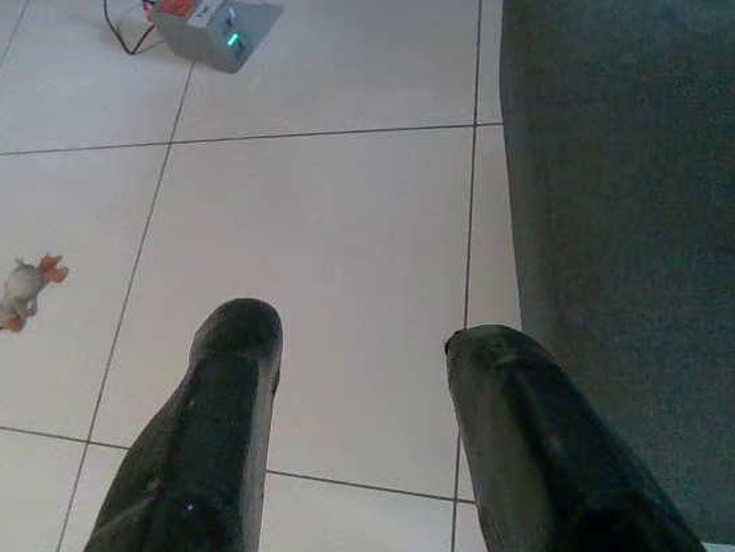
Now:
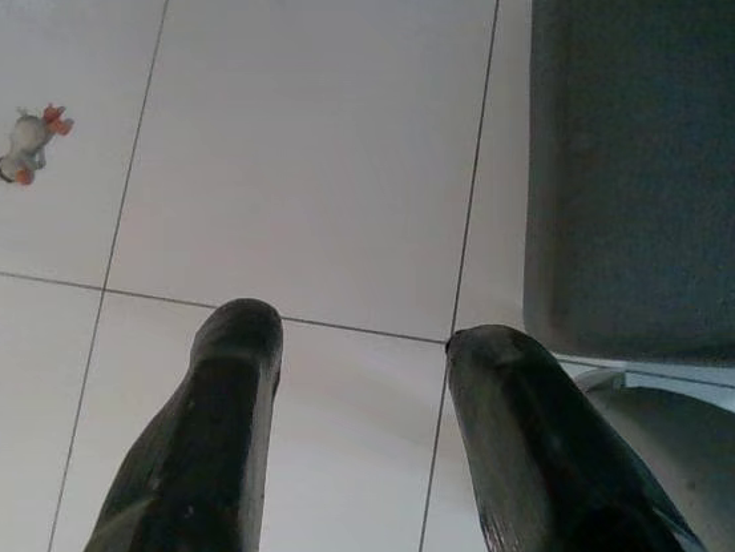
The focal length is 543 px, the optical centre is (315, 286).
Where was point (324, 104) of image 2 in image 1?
[316, 253]
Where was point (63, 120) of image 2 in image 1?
[59, 268]
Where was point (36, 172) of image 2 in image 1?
[27, 319]
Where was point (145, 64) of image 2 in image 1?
[143, 216]
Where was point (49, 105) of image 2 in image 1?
[47, 254]
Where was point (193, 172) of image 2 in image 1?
[186, 319]
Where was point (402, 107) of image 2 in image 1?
[391, 255]
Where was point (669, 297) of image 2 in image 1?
[687, 479]
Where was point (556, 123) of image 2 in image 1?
[547, 292]
